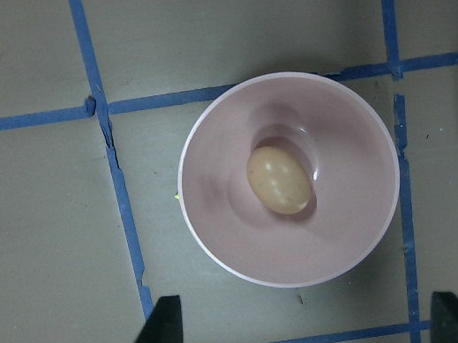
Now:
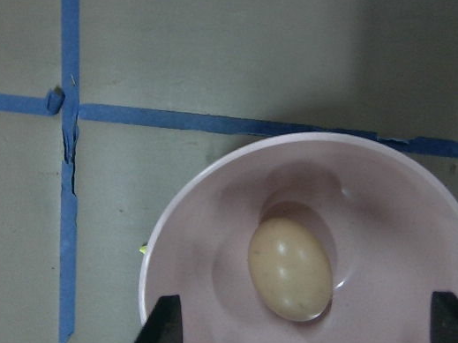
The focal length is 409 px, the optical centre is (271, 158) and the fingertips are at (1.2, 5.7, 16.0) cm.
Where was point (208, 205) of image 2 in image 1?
[212, 150]
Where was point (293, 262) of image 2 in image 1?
[278, 173]
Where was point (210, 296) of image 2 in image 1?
[231, 213]
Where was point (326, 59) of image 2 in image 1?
[266, 29]
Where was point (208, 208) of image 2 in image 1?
[212, 152]
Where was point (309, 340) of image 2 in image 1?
[305, 227]
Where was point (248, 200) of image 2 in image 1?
[239, 141]
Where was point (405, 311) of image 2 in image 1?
[363, 190]
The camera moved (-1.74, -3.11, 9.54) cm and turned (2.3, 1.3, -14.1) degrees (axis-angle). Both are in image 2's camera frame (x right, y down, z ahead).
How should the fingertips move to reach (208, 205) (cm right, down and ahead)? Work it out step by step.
Same point in image 1: (212, 150)
Lens distortion: small
Without the rotation = (212, 150) rotated by (-2.3, -1.3, 14.1) degrees = (204, 151)
Shift in y = 151 - 205 = -54 px
Pixels from centre = 151 - 158 = -7 px
Depth = (focal length · move down - pixels from centre · move ahead) / shift = (409 · (-3.11) - (-7) · 9.54) / (-54) = (-1271.99 - (-66.78)) / (-54) = -1205.21 / (-54) = 22.3 cm
Right of the camera = (x - centre x) · depth / focal length = (208 - 271) · 22.3 / 409 = -3.4 cm
Down from the camera = (y - centre y) · depth / focal length = (205 - 158) · 22.3 / 409 = 2.6 cm
From the fingertips = (right, down, depth) - fingertips = (-3.4, 2.6, 22.3) - (1.2, 5.7, 16.0) = (-4.6, -3.1, 6.3) cm
Between the fingers? no
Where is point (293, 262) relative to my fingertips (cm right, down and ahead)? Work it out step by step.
Same point in image 1: (278, 173)
Lens distortion: small
Without the rotation = (278, 173) rotated by (-2.3, -1.3, 14.1) degrees = (263, 189)
Shift in y = 189 - 262 = -73 px
Pixels from centre = 189 - 158 = 31 px
Depth = (focal length · move down - pixels from centre · move ahead) / shift = (409 · (-3.11) - 31 · 9.54) / (-73) = (-1271.99 - 295.74) / (-73) = -1567.73 / (-73) = 21.5 cm
Right of the camera = (x - centre x) · depth / focal length = (293 - 271) · 21.5 / 409 = 1.2 cm
Down from the camera = (y - centre y) · depth / focal length = (262 - 158) · 21.5 / 409 = 5.5 cm
From the fingertips = (right, down, depth) - fingertips = (1.2, 5.5, 21.5) - (1.2, 5.7, 16.0) = (0.0, -0.2, 5.5) cm
Between the fingers? no
